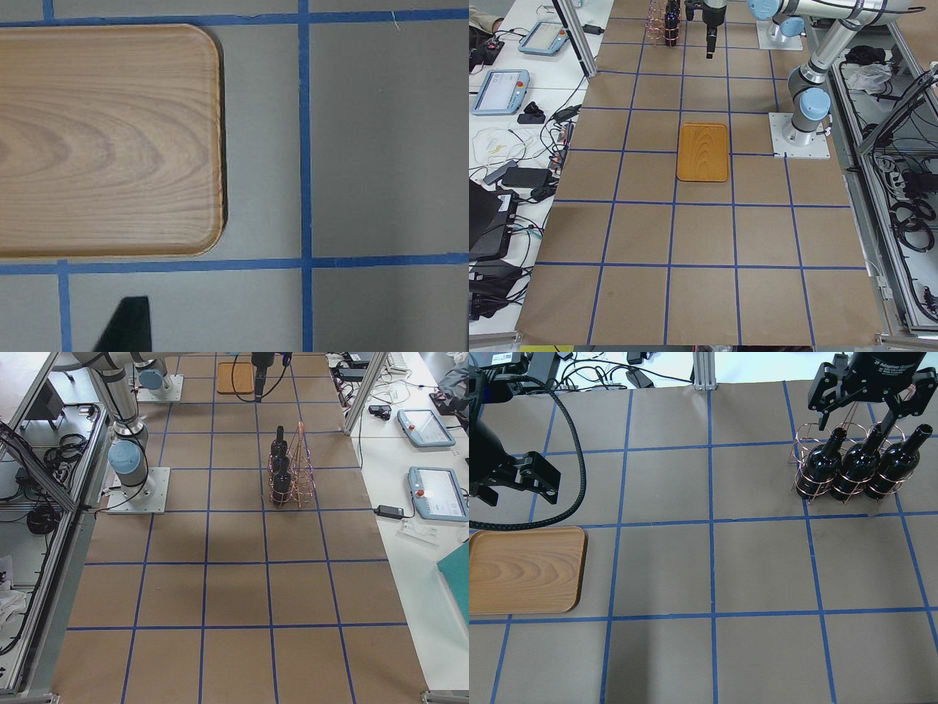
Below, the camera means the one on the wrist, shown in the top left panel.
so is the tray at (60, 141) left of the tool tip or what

Yep.

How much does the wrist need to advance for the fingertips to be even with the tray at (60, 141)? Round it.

Roughly 0.35 m.

